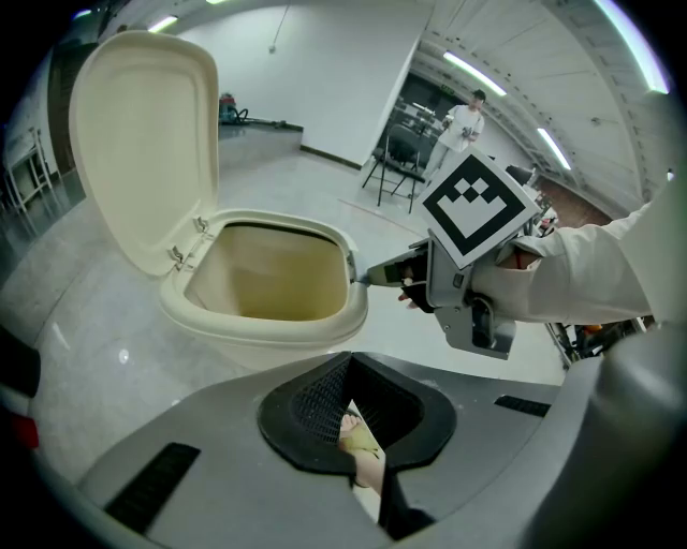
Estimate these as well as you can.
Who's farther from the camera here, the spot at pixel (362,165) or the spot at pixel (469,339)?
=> The spot at pixel (362,165).
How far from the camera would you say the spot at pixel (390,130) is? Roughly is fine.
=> 4 ft.
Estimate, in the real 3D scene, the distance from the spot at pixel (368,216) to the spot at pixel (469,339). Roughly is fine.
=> 4 ft.
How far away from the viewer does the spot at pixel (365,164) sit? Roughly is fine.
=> 8 ft.
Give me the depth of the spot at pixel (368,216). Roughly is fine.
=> 4 ft.
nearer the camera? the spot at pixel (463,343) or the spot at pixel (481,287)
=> The spot at pixel (481,287).
